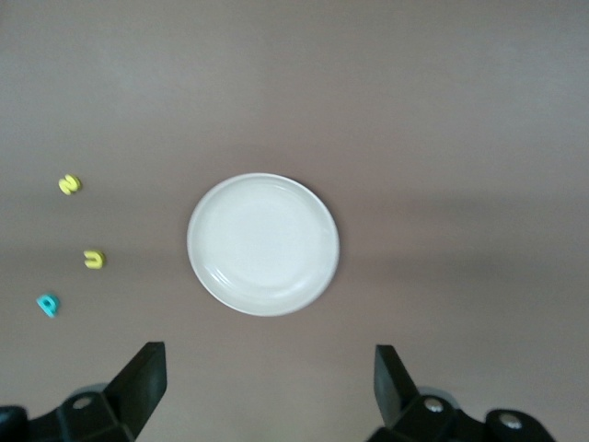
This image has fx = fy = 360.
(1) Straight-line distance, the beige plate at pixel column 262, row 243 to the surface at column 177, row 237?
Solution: ~12.2 centimetres
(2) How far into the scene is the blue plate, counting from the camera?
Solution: I don't see the blue plate anywhere in the frame.
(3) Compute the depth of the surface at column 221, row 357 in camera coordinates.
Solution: ~54.6 centimetres
